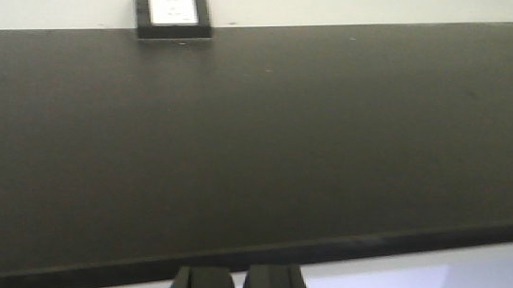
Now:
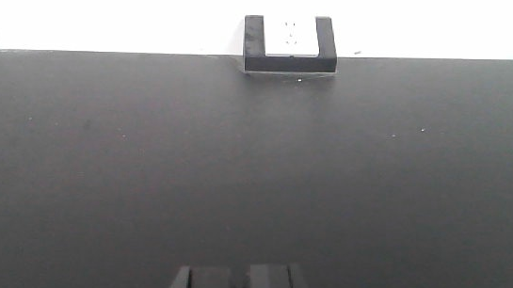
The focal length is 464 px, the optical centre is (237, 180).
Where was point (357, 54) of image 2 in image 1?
[231, 24]
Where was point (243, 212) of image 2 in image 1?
[130, 122]
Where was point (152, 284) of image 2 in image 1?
[62, 162]
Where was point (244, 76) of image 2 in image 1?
[137, 43]
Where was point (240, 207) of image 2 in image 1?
[128, 120]
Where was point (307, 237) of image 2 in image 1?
[175, 132]
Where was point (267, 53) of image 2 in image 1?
[155, 23]
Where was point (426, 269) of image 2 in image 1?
[252, 142]
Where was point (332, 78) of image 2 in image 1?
[210, 42]
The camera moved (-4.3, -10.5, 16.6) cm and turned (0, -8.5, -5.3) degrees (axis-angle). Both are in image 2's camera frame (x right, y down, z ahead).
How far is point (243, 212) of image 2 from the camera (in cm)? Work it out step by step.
In image 1: (130, 122)
Lens distortion: small
Corrected for the turn = (130, 122) rotated by (0, 8.5, 5.3) degrees = (206, 117)
Parallax in y = 117 − 212 = -95 px
Pixels from centre = 117 − 180 = -63 px
Depth = (focal length × move down − pixels from centre × move ahead) ÷ parallax = (464 × (-10.5) − (-63) × 16.6) ÷ (-95) = (-4872 − (-1045.8)) ÷ (-95) = -3826.2 ÷ (-95) = 40.3 cm
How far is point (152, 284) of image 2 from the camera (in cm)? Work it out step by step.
In image 1: (62, 162)
Lens distortion: small
Corrected for the turn = (62, 162) rotated by (0, 8.5, 5.3) degrees = (139, 150)
Parallax in y = 150 − 284 = -134 px
Pixels from centre = 150 − 180 = -30 px
Depth = (focal length × move down − pixels from centre × move ahead) ÷ parallax = (464 × (-10.5) − (-30) × 16.6) ÷ (-134) = (-4872 − (-498)) ÷ (-134) = -4374 ÷ (-134) = 32.6 cm
